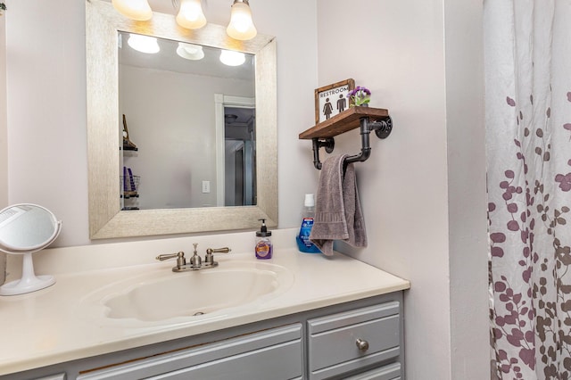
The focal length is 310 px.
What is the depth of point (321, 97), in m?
1.198
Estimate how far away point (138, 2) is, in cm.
98.7
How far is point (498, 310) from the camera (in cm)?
82.8
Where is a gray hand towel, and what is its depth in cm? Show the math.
Position in the image: (337, 208)
Opposite edges: (332, 253), (336, 156)
Apparent size = sqrt((336 - 332)^2 + (253 - 156)^2) = 97 px
Real size: about 32.2 cm
Distance from the camera = focal length * real size / apparent size = 310 * 32.2 / 97 = 102.9 cm
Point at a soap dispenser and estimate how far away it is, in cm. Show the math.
Position in the image: (263, 242)
Opposite edges: (263, 219), (263, 259)
Apparent size = 259 - 219 = 40 px
Real size: about 14.0 cm
Distance from the camera = focal length * real size / apparent size = 310 * 14.0 / 40 = 108.5 cm
